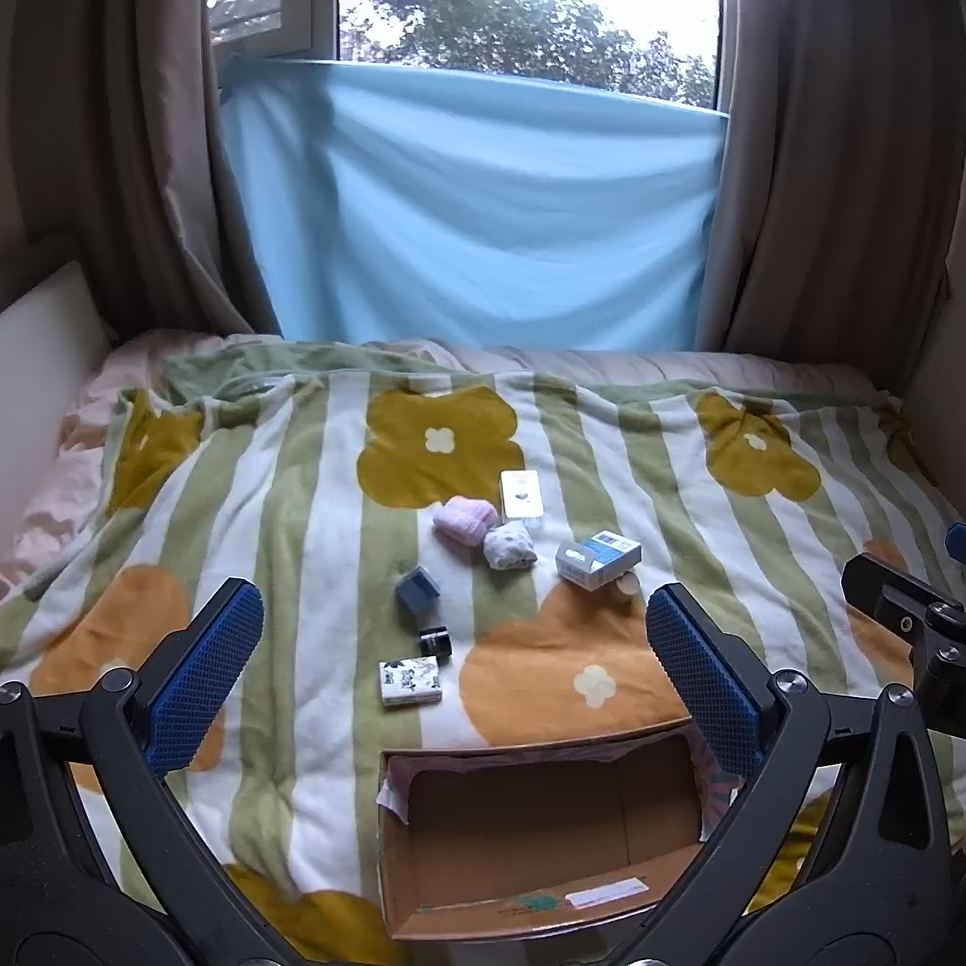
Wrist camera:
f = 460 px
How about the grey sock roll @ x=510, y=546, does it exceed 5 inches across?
No.
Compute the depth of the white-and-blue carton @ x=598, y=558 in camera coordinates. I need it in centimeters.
53.6
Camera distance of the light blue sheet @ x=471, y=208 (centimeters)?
86.4
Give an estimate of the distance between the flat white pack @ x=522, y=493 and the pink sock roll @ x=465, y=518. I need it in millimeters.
117
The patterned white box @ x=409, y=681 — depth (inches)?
18.2
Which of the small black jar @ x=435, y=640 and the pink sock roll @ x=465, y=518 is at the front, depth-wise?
small black jar
